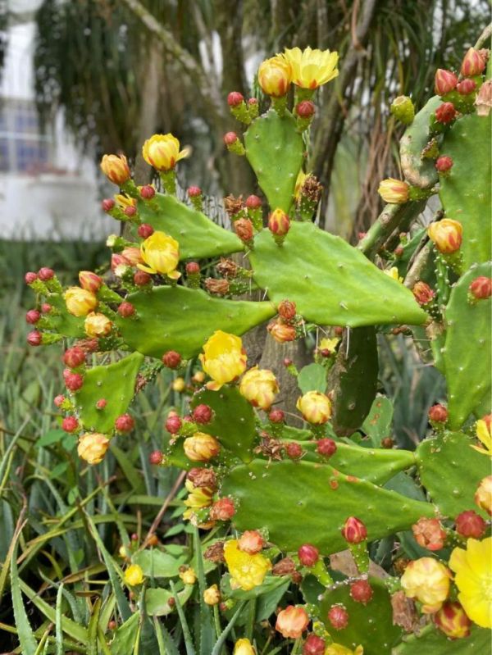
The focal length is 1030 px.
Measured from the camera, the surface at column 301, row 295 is 106.0cm away.
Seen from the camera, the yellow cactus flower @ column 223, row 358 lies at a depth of 93.3cm.
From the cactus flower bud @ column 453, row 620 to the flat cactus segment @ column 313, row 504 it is 16.8cm.
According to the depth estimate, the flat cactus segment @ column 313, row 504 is 97.7cm from the camera.
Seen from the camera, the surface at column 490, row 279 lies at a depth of 97.7cm.
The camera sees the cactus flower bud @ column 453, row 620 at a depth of 88.6cm.
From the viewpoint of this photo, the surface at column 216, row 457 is 99.6cm away.
